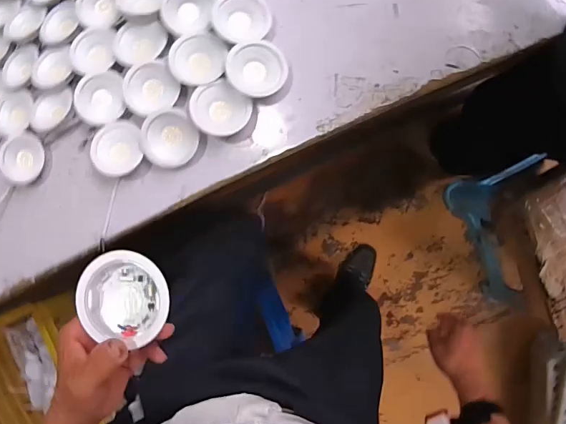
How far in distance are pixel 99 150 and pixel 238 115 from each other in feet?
0.609

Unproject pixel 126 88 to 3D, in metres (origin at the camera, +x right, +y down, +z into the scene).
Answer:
(-0.198, -0.159, 0.522)

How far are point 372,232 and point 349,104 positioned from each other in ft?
2.621

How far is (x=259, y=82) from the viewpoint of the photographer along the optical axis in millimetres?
505

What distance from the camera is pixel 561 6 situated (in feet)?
1.522

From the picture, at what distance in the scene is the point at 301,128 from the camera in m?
0.525

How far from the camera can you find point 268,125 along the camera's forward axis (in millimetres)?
530

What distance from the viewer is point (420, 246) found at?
1.256 metres

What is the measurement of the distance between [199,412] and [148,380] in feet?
0.345

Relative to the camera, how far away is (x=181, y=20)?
1.670 feet

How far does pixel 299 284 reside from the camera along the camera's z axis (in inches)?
51.59

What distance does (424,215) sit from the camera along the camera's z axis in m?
1.258

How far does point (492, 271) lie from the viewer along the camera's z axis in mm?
1047

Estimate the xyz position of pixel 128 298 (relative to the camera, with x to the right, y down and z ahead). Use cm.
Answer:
(-11.9, 6.7, 32.1)

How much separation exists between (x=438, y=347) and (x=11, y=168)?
2.196 feet

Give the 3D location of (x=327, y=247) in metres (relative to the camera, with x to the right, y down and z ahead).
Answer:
(0.129, 0.104, 1.279)

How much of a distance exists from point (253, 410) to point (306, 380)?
147mm
